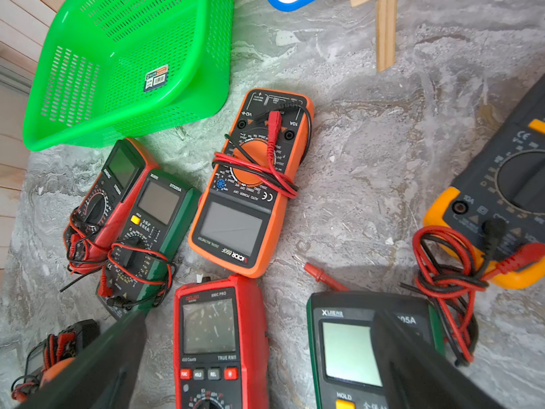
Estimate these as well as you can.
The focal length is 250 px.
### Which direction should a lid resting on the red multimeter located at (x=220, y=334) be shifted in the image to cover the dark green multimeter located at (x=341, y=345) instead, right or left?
right

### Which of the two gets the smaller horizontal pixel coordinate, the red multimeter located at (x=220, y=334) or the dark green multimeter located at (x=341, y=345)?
the red multimeter

